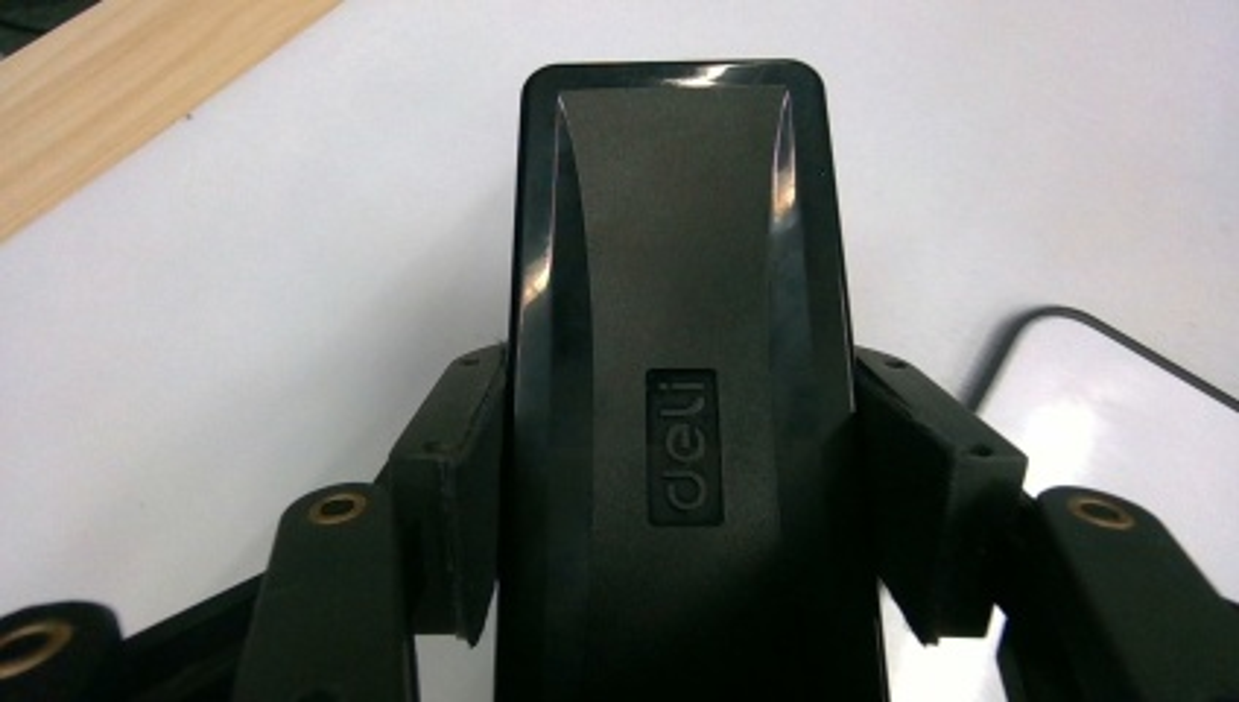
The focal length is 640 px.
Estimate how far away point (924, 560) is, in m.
0.068
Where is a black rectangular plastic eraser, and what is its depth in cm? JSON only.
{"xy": [685, 571], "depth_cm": 7.5}
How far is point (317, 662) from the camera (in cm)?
4.6
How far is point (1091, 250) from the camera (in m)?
0.204
